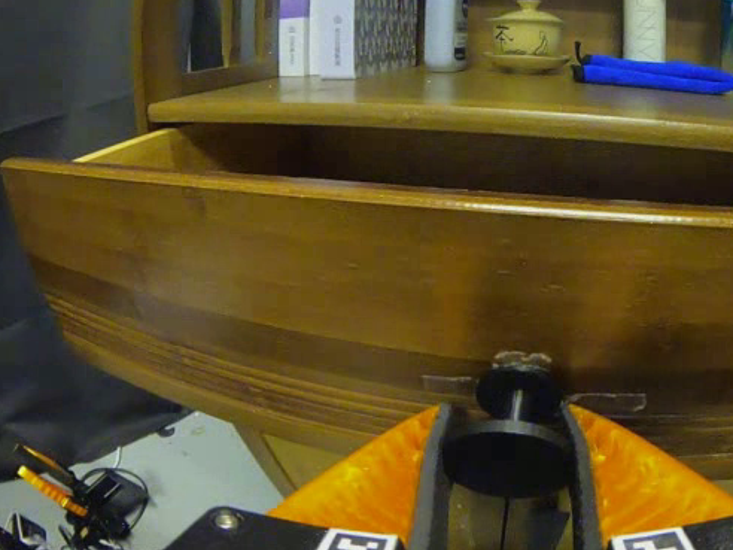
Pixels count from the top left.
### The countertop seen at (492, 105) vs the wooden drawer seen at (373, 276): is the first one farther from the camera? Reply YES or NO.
YES

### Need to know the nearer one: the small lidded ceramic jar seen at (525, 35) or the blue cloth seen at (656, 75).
the blue cloth

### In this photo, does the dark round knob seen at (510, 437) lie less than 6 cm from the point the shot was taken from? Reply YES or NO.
NO

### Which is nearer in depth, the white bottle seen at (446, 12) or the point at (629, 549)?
the point at (629, 549)

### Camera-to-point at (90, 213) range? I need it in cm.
about 20.3 cm

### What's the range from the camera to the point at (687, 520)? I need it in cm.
about 7.1 cm

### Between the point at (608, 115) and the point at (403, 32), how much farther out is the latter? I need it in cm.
about 24.0 cm

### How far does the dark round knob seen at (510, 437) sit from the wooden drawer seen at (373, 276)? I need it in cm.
about 7.2 cm

